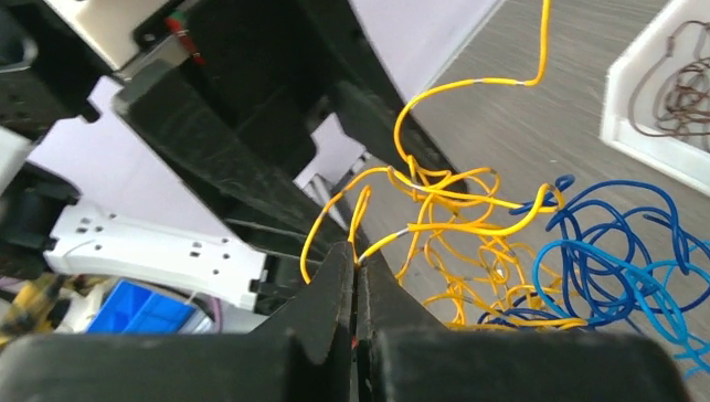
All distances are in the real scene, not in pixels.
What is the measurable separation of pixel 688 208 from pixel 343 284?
363 mm

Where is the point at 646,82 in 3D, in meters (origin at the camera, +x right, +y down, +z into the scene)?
(0.236, -0.096, 0.378)

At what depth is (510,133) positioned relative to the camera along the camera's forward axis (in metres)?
0.536

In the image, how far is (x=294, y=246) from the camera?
218 mm

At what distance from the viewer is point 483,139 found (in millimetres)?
564

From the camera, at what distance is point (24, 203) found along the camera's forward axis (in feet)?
1.432

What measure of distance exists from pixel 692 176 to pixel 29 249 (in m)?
0.549

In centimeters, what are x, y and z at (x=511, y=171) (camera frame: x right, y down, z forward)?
(16.8, -3.1, 50.8)

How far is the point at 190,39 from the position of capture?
15.9 centimetres

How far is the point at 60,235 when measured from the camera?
44.2 centimetres

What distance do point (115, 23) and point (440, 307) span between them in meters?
0.414

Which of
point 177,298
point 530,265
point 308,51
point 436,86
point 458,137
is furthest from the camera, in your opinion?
point 177,298

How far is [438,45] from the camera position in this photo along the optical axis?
30.33 inches

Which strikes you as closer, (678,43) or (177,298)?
(678,43)

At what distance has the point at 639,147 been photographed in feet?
1.223

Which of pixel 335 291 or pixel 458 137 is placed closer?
pixel 335 291

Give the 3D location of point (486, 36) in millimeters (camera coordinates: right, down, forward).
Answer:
(183, -228, 656)

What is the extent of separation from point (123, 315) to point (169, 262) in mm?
710

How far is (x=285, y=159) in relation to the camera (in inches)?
8.75

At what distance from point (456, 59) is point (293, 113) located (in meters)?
0.526

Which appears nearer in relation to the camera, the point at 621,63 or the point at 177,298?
the point at 621,63

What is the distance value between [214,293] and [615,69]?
409 millimetres

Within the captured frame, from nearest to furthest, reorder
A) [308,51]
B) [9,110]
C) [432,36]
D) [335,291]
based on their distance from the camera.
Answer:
[335,291]
[308,51]
[9,110]
[432,36]
